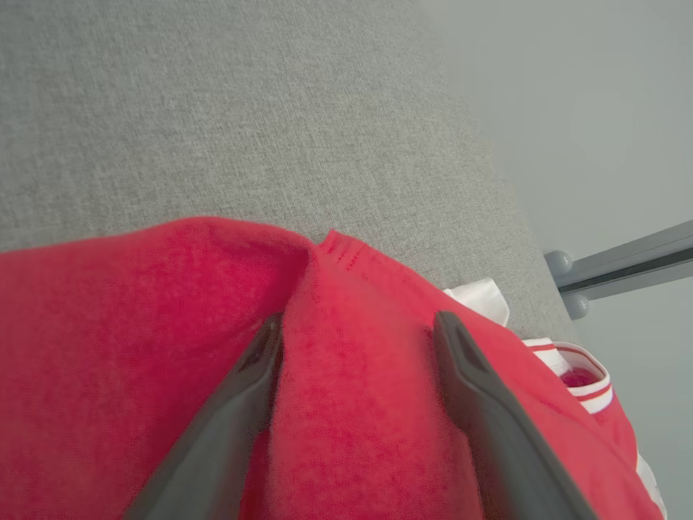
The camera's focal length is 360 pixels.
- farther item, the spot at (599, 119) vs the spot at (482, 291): the spot at (599, 119)
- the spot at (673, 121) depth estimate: 0.42 meters
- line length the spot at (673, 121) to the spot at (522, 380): 0.48 meters
